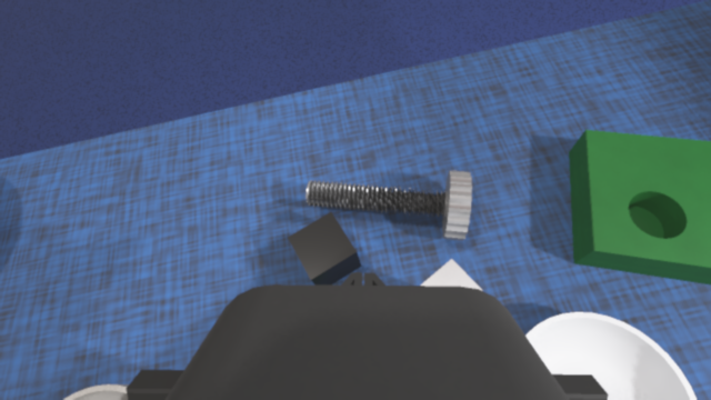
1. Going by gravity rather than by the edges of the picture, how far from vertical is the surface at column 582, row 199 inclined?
approximately 0°
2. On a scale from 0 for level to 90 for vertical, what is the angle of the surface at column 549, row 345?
approximately 43°
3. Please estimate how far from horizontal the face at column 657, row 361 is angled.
approximately 64°
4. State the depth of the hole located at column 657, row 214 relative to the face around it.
approximately 2 cm
